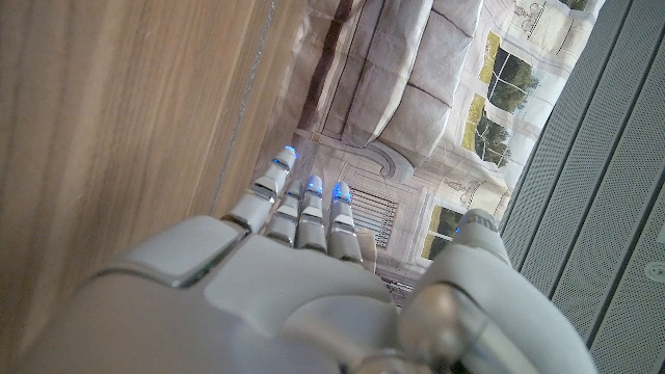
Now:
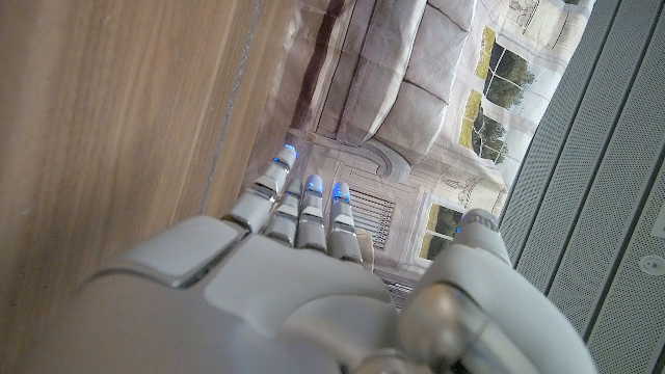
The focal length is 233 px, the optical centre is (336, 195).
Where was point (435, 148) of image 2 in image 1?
[438, 150]
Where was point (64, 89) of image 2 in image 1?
[113, 94]
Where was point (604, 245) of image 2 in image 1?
[609, 251]
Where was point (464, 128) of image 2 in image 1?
[467, 131]
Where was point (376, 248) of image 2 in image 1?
[379, 247]
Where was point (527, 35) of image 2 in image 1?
[531, 41]
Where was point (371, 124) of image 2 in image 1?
[375, 126]
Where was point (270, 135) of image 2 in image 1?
[278, 135]
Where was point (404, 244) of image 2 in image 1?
[406, 244]
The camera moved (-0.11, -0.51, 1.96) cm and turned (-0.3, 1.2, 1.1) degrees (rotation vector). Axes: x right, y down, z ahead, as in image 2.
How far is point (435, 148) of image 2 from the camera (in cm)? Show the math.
In image 1: (438, 150)
Lens distortion: small
With the camera's turn undone = (438, 150) rotated by (0.3, -1.2, -1.1) degrees = (431, 147)
Disparity in x = 431 - 435 = -4 px, too small to triangulate
Depth ≈ 63.6 cm
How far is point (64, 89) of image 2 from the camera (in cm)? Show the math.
In image 1: (113, 94)
Lens distortion: small, but non-square pixels can throw off triangulation
Depth ≈ 11.7 cm
